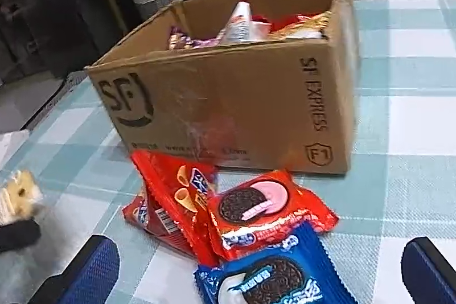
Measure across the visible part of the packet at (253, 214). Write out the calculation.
True span ≈ 7.0 cm
Edge pixels: (212, 227), (317, 196)
Span in pixels = √((317 − 212)² + (227 − 196)²) = 109 px
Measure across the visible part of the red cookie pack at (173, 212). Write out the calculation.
True span ≈ 5.8 cm
Edge pixels: (169, 245), (181, 159)
Span in pixels = √((181 − 169)² + (245 − 159)²) = 87 px
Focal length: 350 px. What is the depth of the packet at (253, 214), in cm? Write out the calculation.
Distance from the camera = focal length × true span ÷ span in pixels = 350 × 7.0 ÷ 109 = 22.5 cm
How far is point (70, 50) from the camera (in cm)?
196.0
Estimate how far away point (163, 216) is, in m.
0.215
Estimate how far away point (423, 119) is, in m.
0.278
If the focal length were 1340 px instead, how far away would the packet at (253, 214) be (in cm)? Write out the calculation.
Distance from the camera = focal length × true span ÷ span in pixels = 1340 × 7.0 ÷ 109 = 86.1 cm
